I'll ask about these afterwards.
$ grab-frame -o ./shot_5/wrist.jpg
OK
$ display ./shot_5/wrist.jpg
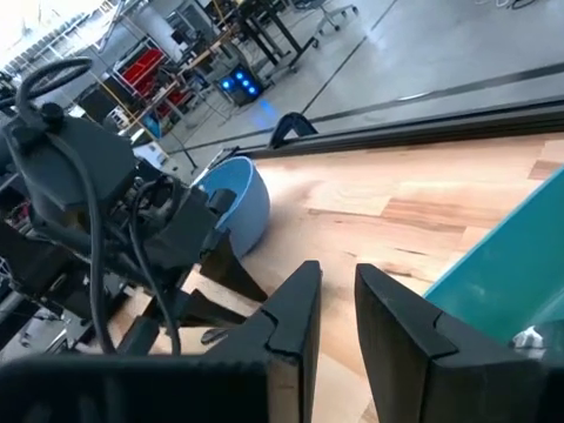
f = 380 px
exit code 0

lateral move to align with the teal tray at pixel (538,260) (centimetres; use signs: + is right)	11.0
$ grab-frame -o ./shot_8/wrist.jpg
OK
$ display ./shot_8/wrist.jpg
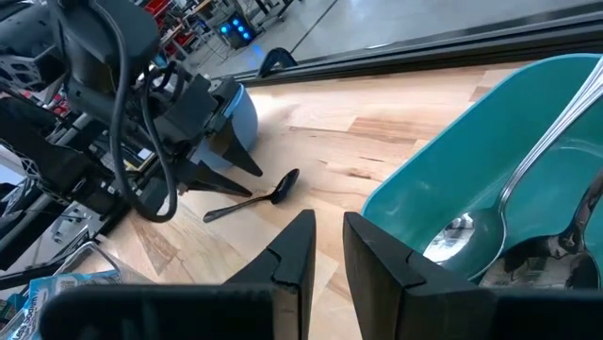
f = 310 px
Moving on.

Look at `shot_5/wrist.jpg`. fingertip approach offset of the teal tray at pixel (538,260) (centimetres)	7.8
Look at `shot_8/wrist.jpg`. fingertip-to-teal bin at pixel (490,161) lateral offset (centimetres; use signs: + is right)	11.0
